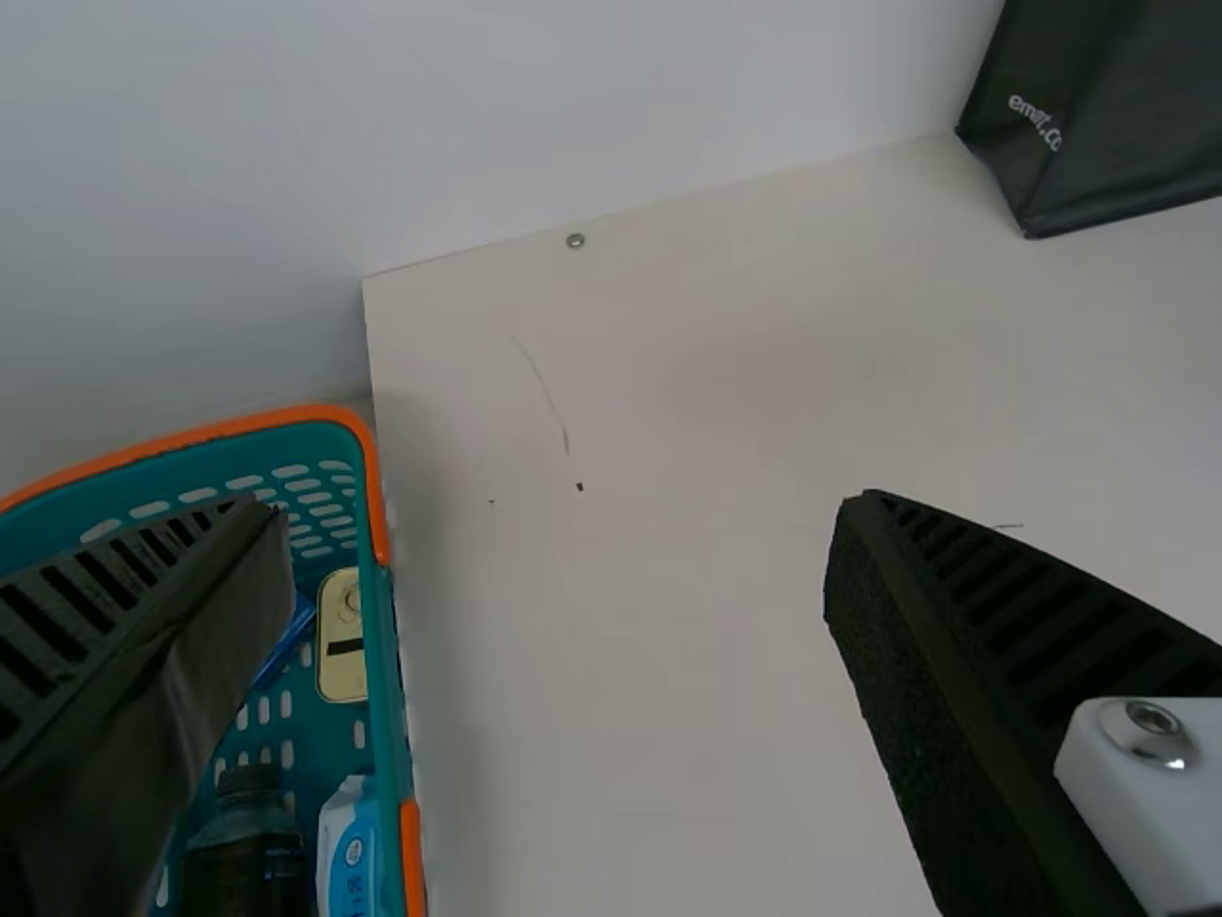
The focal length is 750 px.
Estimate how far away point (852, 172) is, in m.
0.583
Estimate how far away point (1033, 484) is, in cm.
45.2
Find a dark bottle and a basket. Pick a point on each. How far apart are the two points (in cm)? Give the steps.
Dark bottle: pixel (243, 868), depth ≈ 46.4 cm
Basket: pixel (308, 459), depth ≈ 50.4 cm
Difference in the image plane ≈ 25.8 cm
Depth difference = 50.4 - 46.4 = 4.0 cm
Total distance = sqrt(difference in the image plane^2 + depth difference^2) = sqrt(25.8^2 + 4.0^2) = 26.1 cm
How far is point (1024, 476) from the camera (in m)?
0.455
